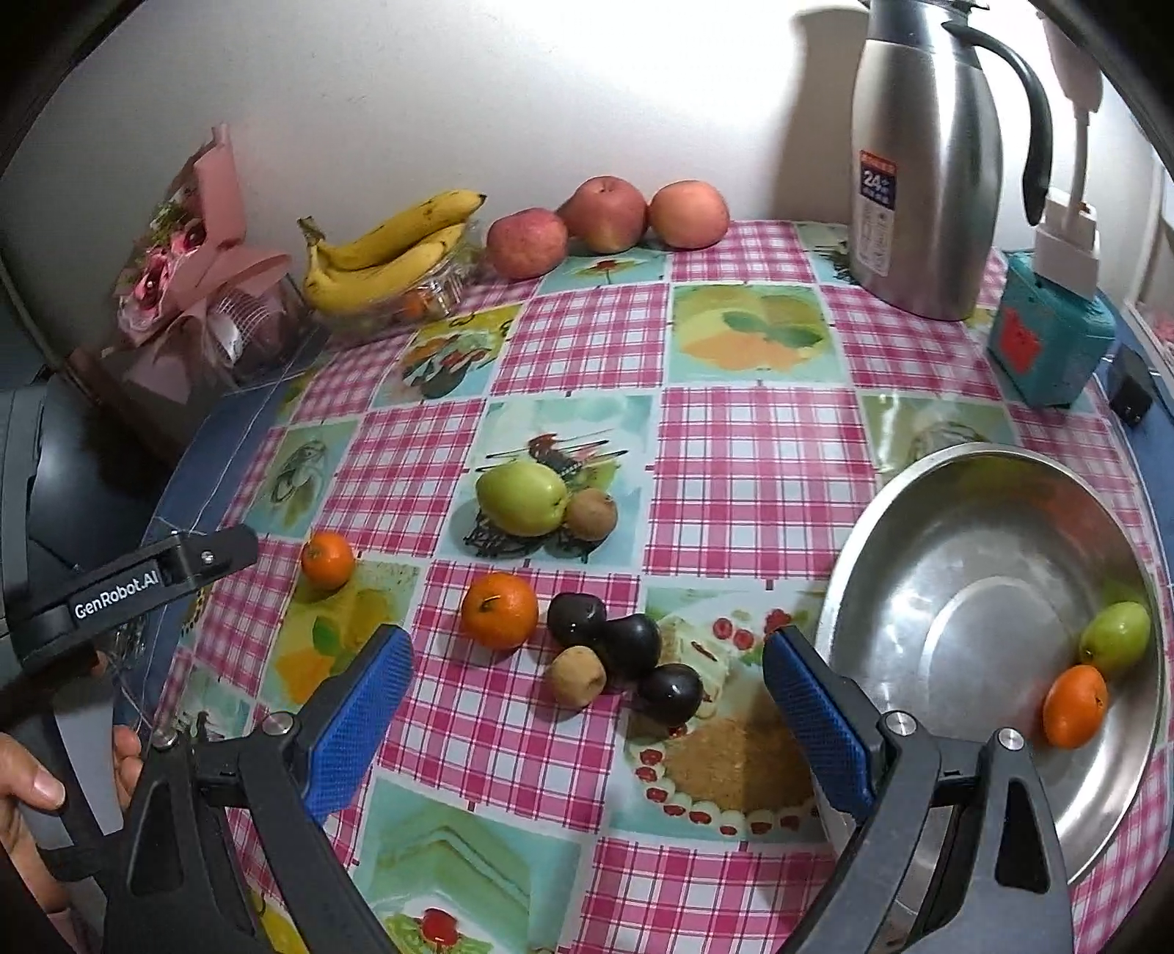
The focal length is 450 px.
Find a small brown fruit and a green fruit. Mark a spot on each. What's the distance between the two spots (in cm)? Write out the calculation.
Small brown fruit: at (588, 518), depth ≈ 21.6 cm
Green fruit: at (523, 494), depth ≈ 21.8 cm
Gap in the image plane ≈ 3.4 cm
Depth gap = 21.8 - 21.6 = 0.2 cm
Distance = √(gap in the image plane² + depth gap²) = √(3.4² + 0.2²) = 3.4 cm
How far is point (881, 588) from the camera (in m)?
0.169
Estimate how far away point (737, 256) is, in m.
0.341
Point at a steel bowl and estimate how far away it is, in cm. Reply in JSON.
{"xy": [968, 584], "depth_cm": 16.0}
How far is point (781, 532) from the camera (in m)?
0.206
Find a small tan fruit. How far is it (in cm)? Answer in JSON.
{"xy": [577, 674], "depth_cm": 17.7}
